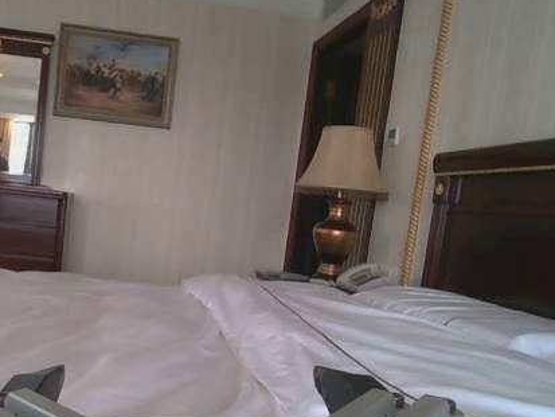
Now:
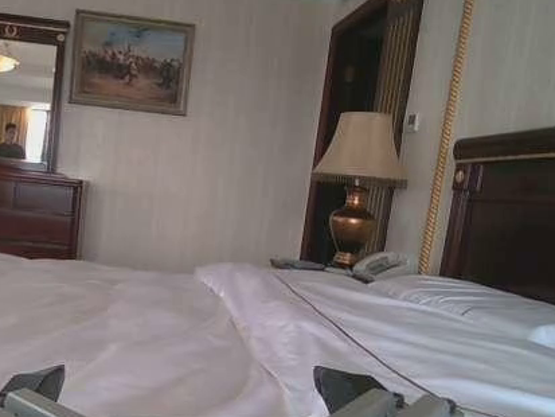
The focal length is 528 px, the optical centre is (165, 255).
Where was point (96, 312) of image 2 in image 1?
[86, 324]
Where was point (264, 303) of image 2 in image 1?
[252, 314]
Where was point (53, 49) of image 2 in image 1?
[37, 61]
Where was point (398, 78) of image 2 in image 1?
[378, 93]
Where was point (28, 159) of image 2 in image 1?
[12, 171]
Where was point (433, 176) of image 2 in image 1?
[413, 189]
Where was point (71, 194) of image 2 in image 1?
[56, 206]
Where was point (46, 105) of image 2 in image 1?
[30, 117]
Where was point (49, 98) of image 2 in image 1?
[33, 111]
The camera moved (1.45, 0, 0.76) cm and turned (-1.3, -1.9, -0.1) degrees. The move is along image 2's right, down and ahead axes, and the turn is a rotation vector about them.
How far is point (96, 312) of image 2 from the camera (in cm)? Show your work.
Same point in image 1: (86, 324)
Lens distortion: small
With the camera's turn undone = (86, 324) rotated by (1.3, 1.9, 0.1) degrees = (104, 311)
Parallax in x = 104 - 96 = 8 px, too small to triangulate
Estimated depth ≈ 105.7 cm
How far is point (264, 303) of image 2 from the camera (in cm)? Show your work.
Same point in image 1: (252, 314)
Lens distortion: small
With the camera's turn undone = (252, 314) rotated by (1.3, 1.9, 0.1) degrees = (270, 302)
Parallax in x = 270 - 264 = 6 px, too small to triangulate
Estimated depth ≈ 112.2 cm
